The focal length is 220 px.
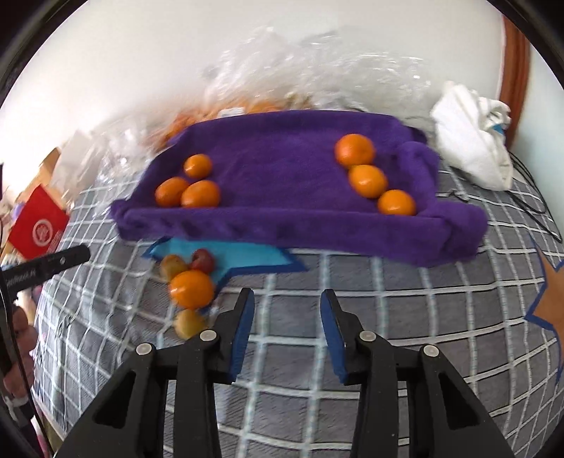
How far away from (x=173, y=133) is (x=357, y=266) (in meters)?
0.40

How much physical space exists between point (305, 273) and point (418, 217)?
101 mm

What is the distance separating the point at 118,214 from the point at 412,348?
310 millimetres

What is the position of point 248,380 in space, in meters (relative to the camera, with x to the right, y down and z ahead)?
(-0.026, 0.097, 0.126)

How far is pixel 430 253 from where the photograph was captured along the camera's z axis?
0.15m

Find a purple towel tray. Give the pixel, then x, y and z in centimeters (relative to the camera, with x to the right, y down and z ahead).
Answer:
[282,158], at (-0.5, -10.2, 25.9)

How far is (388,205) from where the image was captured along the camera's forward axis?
0.17 m

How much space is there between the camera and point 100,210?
10.83 inches

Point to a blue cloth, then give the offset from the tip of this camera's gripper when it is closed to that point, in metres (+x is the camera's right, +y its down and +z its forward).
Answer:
[246,260], offset (-0.035, -0.019, 0.056)

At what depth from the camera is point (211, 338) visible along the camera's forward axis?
7.4 cm

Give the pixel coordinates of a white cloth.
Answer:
[475, 140]

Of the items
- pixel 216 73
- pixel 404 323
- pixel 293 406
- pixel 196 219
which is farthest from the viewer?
pixel 216 73

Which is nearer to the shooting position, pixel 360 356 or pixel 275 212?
pixel 360 356

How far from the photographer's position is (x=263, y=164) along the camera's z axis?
257 mm

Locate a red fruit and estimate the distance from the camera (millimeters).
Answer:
[203, 260], 170 millimeters

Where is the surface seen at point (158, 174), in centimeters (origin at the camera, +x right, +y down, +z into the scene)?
(-17.1, -8.8, 24.7)

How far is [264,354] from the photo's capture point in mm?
137

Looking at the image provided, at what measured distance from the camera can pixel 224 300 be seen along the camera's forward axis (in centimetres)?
16.6

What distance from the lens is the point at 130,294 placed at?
0.576 ft

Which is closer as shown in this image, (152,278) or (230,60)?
(152,278)

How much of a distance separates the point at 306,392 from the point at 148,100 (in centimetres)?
63.9

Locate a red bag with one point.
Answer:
(38, 225)
